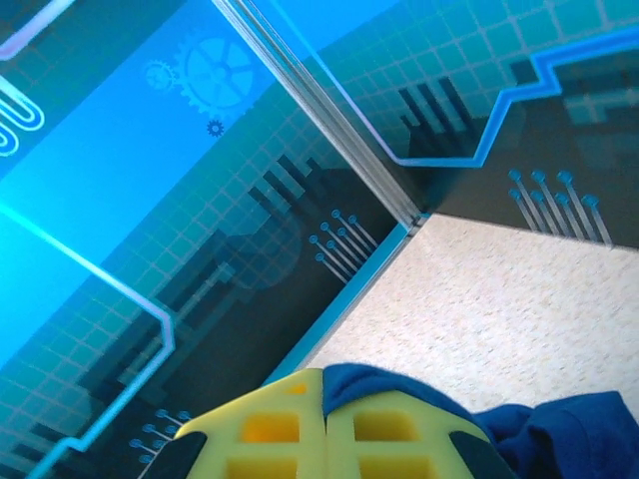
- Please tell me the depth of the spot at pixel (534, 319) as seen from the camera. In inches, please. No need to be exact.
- 20 in.
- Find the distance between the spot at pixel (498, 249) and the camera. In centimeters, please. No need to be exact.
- 64 cm.
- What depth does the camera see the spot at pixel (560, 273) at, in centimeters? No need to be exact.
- 54 cm.
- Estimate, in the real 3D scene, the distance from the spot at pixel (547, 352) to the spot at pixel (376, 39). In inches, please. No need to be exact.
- 18 in.
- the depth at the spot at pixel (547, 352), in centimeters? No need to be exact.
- 48 cm.
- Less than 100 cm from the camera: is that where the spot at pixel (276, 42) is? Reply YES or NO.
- YES.
